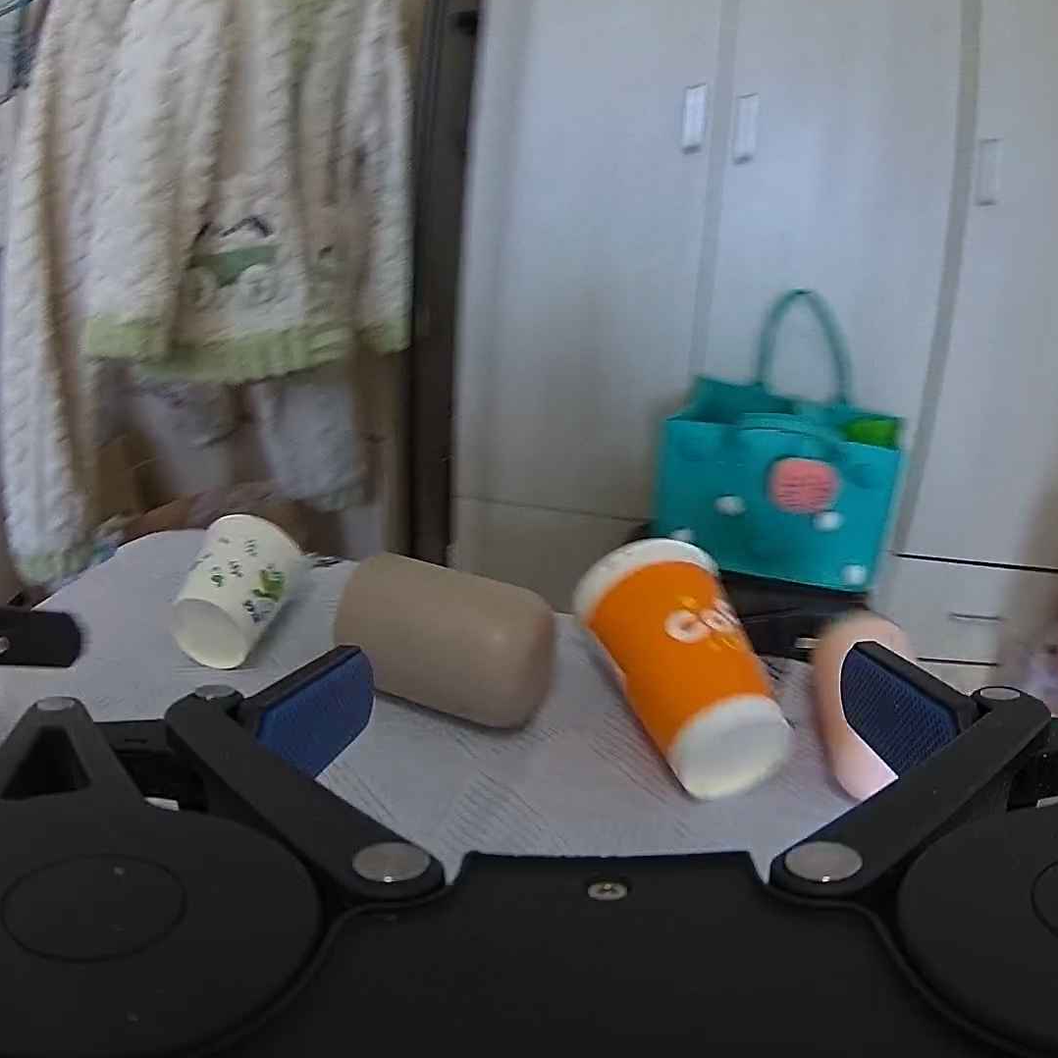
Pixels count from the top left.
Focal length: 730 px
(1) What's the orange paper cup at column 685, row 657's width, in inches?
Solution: 2.8 inches
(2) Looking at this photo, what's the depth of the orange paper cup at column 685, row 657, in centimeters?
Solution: 35.2 centimeters
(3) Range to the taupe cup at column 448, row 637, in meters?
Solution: 0.352 meters
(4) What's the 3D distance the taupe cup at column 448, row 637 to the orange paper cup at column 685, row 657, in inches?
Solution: 4.6 inches
